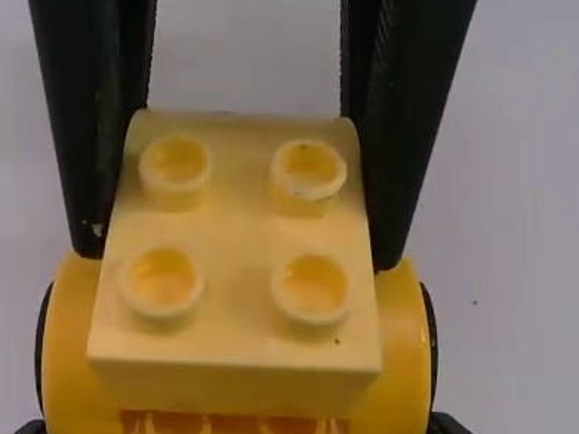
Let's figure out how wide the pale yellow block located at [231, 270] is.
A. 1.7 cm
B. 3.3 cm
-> B
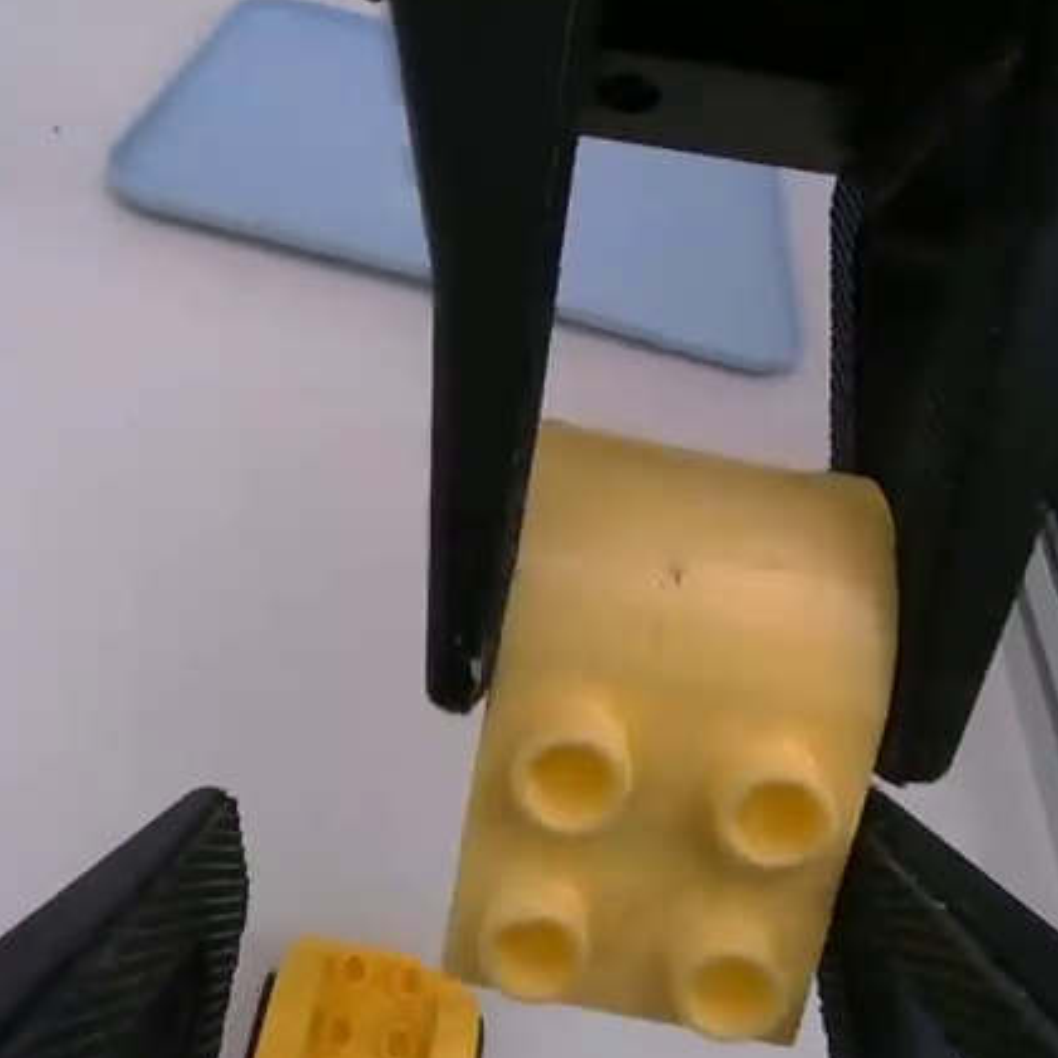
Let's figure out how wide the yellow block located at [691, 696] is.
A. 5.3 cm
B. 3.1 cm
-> B
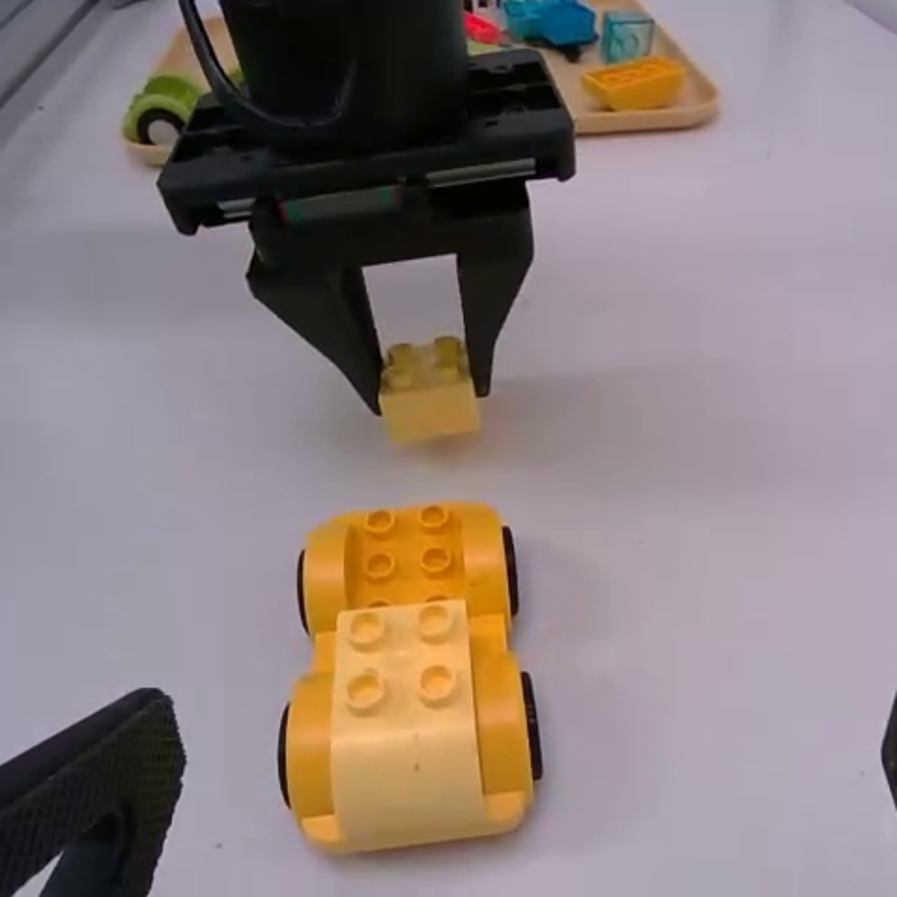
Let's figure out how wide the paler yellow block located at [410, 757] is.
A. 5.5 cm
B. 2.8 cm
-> A
